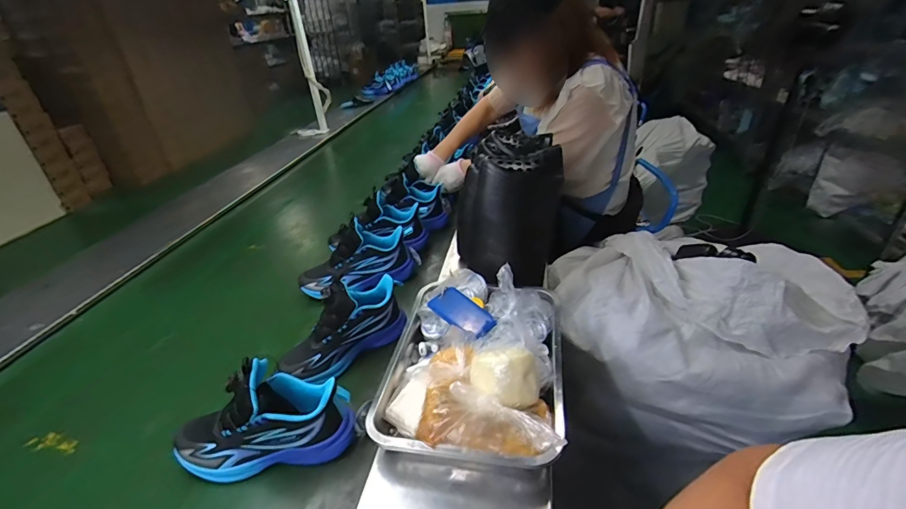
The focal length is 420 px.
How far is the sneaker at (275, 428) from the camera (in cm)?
58.4
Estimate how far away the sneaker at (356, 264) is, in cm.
92.9
